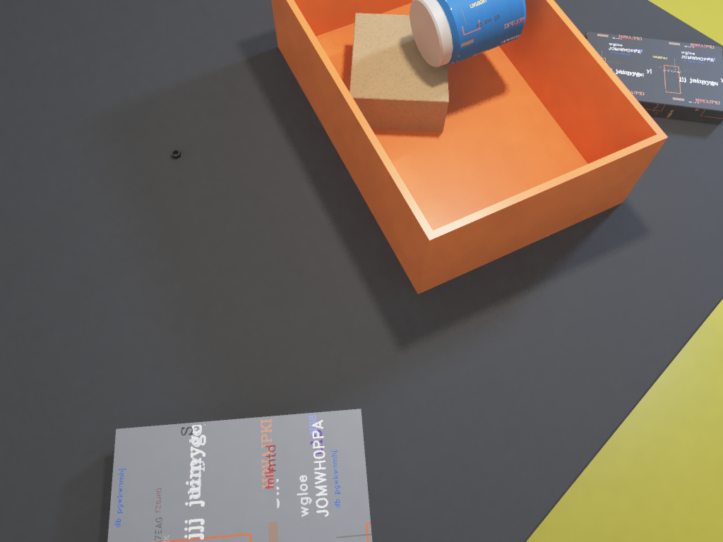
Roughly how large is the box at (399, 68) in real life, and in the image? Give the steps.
Actual span ≈ 13.9 cm
Opposite edges: (397, 129), (402, 14)
Apparent span = √((402 - 397)² + (129 - 14)²) = 115 px
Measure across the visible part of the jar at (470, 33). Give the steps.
Actual span ≈ 11.6 cm
Opposite edges: (413, 33), (520, 33)
Apparent span = 520 - 413 = 107 px
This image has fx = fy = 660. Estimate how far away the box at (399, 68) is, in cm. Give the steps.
Depth = focal length · actual span / apparent span = 660 · 13.9 / 115 = 79.8 cm
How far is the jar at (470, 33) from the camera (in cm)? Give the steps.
Depth = focal length · actual span / apparent span = 660 · 11.6 / 107 = 71.6 cm
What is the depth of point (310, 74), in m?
0.74
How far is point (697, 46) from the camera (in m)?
0.81
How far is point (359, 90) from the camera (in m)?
0.73
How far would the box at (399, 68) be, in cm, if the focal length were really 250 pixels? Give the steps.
Depth = focal length · actual span / apparent span = 250 · 13.9 / 115 = 30.2 cm
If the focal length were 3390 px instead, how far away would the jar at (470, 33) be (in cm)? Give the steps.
Depth = focal length · actual span / apparent span = 3390 · 11.6 / 107 = 367.5 cm
